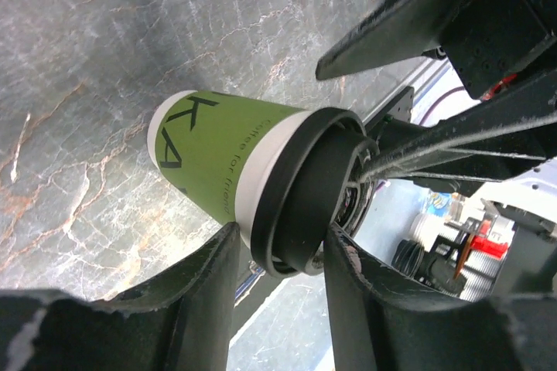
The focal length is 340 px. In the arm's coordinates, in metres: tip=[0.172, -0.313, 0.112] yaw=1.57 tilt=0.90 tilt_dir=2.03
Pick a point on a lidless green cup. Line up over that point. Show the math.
Lidless green cup: pixel (220, 134)
Spot straight below the gripper: (151, 159)
Gap right in the picture: about 0.003 m
Gap up in the picture: about 0.033 m
Picture right, in the arm's axes = (cos(yaw), sin(yaw)) = (cos(1.57), sin(1.57)) = (0.001, 1.000)
Picture up, in the arm's axes = (-sin(yaw), cos(yaw)) = (-1.000, 0.001)
Move = gap right * picture right + gap up * picture up = 0.003 * (0.001, 1.000) + 0.033 * (-1.000, 0.001) = (-0.033, 0.003) m
Target = tip + move = (0.172, -0.313) + (-0.033, 0.003) = (0.139, -0.310) m
Distance to move = sqrt((-0.033)^2 + 0.003^2) = 0.033 m
Lined up before the move (within 0.02 m)? 0.033 >= 0.02, so no
